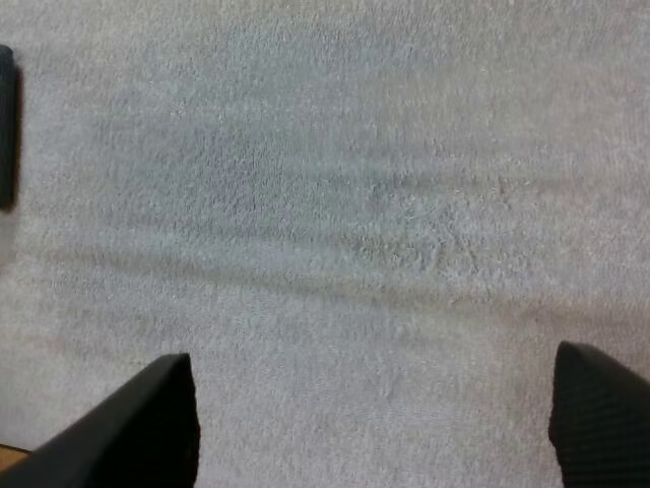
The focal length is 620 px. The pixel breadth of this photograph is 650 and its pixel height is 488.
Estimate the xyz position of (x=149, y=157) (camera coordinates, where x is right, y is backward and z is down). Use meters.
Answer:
(-0.138, -0.467, -0.073)

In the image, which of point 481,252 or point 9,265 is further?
point 9,265

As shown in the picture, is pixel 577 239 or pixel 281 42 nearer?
pixel 577 239

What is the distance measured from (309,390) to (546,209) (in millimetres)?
176

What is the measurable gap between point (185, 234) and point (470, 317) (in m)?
0.211

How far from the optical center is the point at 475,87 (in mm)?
372

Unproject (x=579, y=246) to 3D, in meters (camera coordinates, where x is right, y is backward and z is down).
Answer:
(0.132, -0.333, -0.004)

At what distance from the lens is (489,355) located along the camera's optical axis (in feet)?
1.122

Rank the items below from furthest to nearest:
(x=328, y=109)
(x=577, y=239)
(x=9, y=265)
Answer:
(x=9, y=265) → (x=328, y=109) → (x=577, y=239)

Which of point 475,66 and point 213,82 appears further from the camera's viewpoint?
point 213,82

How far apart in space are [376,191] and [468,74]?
89 millimetres

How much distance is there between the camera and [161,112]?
471 millimetres

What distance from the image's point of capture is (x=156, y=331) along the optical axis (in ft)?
1.431

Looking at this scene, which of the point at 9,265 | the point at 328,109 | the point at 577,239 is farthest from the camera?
the point at 9,265

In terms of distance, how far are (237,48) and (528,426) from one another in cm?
32.1

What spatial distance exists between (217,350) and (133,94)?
217 mm

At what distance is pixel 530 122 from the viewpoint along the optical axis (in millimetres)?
355

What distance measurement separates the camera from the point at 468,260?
1.167 feet

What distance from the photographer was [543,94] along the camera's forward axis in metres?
0.355

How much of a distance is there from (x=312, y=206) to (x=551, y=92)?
6.25 inches

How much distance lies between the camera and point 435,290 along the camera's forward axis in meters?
0.361

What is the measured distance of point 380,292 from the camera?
14.73 inches

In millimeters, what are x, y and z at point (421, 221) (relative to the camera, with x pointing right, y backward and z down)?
(54, -371, -19)
